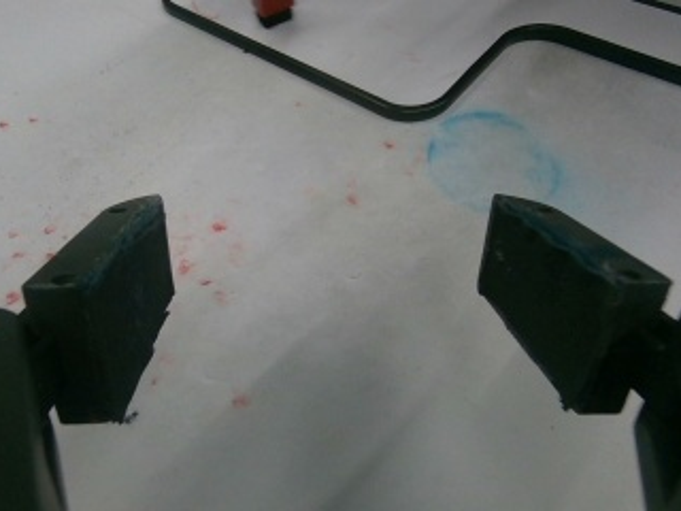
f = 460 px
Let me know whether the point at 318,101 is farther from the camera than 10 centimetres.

Yes

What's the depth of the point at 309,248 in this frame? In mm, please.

146 millimetres

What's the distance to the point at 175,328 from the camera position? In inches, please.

5.1 inches

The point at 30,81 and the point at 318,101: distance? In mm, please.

128 millimetres

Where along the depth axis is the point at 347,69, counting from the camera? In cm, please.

18.9 centimetres

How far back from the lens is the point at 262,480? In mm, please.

109 millimetres

